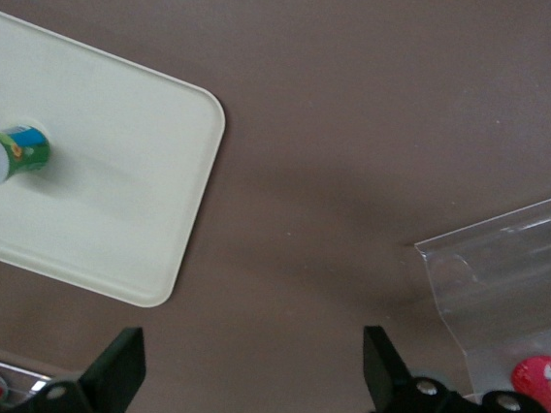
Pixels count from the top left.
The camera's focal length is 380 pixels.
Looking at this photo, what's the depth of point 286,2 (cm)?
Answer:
36.0 centimeters
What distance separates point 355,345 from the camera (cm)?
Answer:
47.6 centimeters
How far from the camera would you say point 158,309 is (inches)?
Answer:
18.4 inches
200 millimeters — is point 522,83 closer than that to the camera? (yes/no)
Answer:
no
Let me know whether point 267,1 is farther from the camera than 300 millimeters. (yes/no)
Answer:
yes
